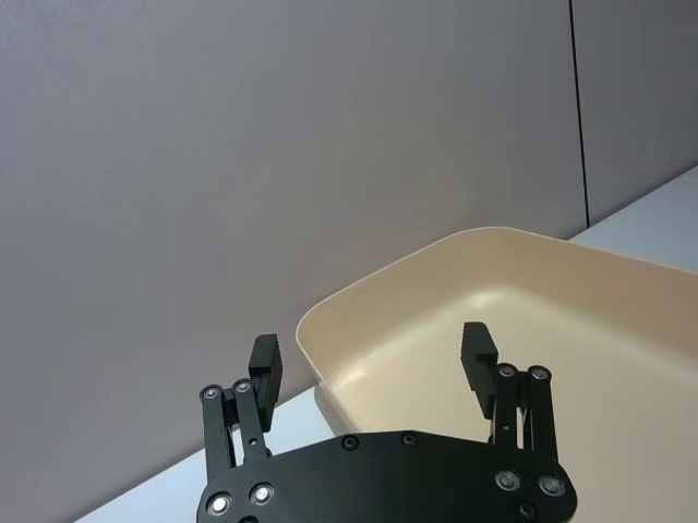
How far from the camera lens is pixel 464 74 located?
419 millimetres

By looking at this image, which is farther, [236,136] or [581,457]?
[236,136]

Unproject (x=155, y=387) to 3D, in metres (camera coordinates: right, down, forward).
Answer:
(-0.166, 0.112, 0.362)

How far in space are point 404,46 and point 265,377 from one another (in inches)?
13.02

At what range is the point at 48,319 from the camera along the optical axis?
31.3cm

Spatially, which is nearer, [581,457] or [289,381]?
[581,457]

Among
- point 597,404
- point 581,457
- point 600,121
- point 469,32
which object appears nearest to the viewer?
point 581,457

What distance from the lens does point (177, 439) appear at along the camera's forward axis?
15.03 inches

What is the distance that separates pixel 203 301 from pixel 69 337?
0.10 meters

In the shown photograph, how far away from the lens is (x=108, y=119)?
298 millimetres

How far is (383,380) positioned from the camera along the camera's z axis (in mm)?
403

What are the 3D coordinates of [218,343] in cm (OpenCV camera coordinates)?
(-11.7, 7.8, 37.9)

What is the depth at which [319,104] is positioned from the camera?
0.36m

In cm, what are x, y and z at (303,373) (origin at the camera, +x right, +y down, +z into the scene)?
(-4.6, 11.7, 42.4)

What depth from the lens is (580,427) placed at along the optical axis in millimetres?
306

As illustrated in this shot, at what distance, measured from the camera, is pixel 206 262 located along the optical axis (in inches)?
13.98

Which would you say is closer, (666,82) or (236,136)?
(236,136)

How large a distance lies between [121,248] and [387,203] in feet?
0.77

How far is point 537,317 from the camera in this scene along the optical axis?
423 millimetres

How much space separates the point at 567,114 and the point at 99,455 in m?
0.58

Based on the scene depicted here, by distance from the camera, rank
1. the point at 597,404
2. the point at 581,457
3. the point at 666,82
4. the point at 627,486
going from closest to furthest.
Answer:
the point at 627,486 < the point at 581,457 < the point at 597,404 < the point at 666,82

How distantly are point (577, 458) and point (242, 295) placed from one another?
28.2cm

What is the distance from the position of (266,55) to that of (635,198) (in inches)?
21.12
